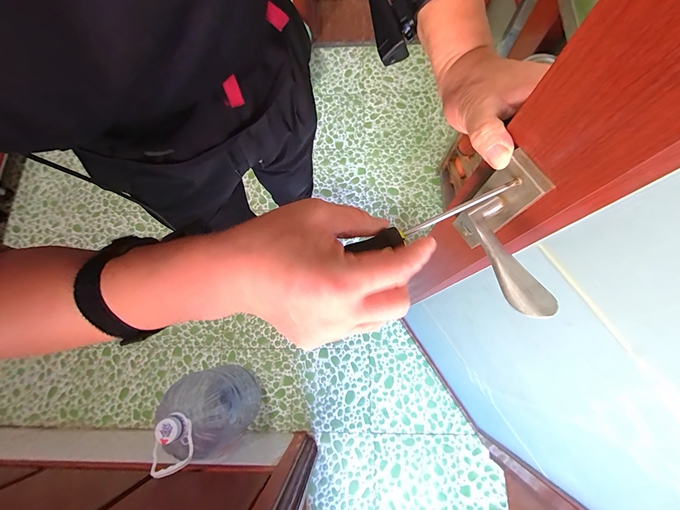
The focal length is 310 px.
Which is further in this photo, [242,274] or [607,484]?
[607,484]

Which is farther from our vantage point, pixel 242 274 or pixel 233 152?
pixel 233 152

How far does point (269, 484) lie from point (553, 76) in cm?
90.4

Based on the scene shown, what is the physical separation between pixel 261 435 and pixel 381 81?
1.586m

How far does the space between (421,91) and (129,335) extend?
1.519 meters

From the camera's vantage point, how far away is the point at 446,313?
2.107 feet

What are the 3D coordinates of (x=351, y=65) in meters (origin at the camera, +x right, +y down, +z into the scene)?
(0.053, -0.902, 1.452)

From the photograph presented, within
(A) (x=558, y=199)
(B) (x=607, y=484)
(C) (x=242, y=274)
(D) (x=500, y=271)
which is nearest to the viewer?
(C) (x=242, y=274)

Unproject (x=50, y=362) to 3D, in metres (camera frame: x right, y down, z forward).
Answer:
(-1.034, 0.382, 1.089)

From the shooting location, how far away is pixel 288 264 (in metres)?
0.190

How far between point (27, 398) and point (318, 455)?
102.6 cm

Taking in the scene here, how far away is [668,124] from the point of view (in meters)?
0.148

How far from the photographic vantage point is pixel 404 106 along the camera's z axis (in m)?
1.392

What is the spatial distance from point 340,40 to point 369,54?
6.41 inches

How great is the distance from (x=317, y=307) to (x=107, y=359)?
129.4 centimetres

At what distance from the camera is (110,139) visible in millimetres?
316

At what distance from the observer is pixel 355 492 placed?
3.361 feet

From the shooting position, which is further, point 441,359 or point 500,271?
point 441,359

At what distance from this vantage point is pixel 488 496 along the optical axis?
3.310 feet

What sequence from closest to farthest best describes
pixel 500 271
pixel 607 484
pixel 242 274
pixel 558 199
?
1. pixel 242 274
2. pixel 558 199
3. pixel 500 271
4. pixel 607 484

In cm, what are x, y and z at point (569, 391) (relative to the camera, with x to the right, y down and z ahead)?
(28.2, 16.8, 37.6)

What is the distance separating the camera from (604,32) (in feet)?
0.499

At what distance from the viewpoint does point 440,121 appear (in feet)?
4.461
